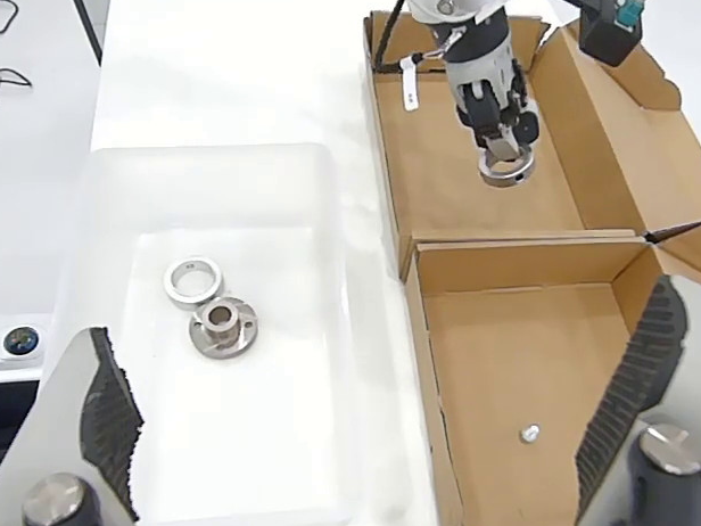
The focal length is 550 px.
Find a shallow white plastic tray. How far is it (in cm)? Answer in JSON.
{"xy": [246, 448], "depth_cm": 42.2}
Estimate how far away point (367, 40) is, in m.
0.624
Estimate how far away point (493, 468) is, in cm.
43.0
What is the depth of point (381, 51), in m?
0.609
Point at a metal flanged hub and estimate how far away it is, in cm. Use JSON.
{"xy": [225, 327], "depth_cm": 44.3}
